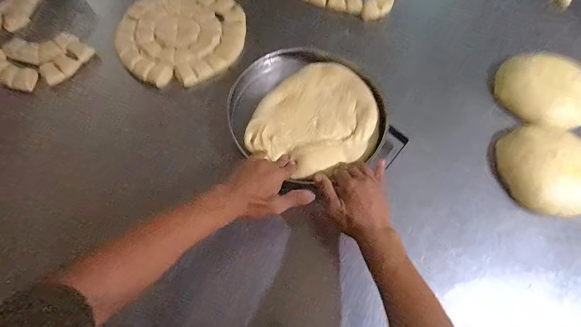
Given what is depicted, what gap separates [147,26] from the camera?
775 millimetres

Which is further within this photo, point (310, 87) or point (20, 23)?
point (20, 23)

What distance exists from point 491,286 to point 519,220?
14.0 centimetres

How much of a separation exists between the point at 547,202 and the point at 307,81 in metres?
0.500

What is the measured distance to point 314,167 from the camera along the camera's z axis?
2.043 ft

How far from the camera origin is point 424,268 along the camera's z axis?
1.902 feet

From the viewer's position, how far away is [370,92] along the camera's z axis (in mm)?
700

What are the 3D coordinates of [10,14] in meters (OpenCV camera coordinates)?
(-0.688, -0.366, 0.779)

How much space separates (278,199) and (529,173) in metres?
0.461

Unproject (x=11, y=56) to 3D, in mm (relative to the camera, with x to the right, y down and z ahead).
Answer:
(-635, -243, 722)

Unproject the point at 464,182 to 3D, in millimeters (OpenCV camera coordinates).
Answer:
(342, 38, 659)

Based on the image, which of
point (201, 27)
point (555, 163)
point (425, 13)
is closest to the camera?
point (555, 163)

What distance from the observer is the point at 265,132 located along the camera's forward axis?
656mm

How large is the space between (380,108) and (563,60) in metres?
0.421

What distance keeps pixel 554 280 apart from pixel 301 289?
43.8 cm

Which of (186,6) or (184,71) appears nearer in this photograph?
(184,71)

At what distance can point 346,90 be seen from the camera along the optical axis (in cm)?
71.0

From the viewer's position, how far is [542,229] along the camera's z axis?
0.622 metres

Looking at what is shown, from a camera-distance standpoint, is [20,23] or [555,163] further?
[20,23]

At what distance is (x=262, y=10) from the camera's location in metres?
0.832

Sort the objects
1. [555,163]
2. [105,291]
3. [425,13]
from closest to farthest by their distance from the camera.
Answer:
[105,291]
[555,163]
[425,13]

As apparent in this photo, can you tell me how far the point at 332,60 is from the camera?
0.747 metres

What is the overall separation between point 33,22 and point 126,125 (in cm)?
41.6
